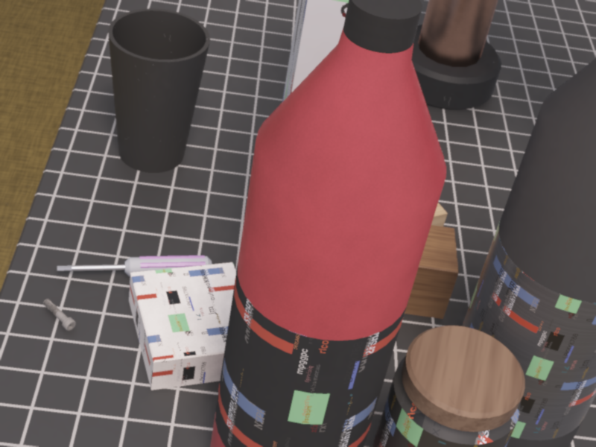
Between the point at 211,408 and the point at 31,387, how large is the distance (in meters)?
0.11

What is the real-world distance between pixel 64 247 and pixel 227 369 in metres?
0.23

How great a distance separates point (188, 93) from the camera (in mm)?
769

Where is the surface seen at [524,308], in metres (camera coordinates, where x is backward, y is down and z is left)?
(-0.556, 0.045, -0.121)

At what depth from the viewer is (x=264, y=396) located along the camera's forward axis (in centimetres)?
52.6

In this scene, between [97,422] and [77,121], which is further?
[77,121]

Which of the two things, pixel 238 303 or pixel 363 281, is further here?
pixel 238 303

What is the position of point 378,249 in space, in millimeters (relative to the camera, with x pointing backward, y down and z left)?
(-455, 11, -35)

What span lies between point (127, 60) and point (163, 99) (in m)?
0.04

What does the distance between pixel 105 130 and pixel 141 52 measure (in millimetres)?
79

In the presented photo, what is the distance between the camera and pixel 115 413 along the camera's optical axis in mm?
632

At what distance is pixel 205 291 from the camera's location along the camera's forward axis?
682 mm

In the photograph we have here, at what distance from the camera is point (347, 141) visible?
1.422 feet

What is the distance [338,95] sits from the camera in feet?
1.42

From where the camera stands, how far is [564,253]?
524 mm

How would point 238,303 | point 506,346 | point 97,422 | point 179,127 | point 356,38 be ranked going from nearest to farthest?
point 356,38 < point 238,303 < point 506,346 < point 97,422 < point 179,127

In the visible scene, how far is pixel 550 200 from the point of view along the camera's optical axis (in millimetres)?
516

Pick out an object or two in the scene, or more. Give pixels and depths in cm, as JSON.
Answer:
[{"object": "bottle", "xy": [331, 241], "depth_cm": 45.0}, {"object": "screwdriver", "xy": [145, 264], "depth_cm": 71.4}]
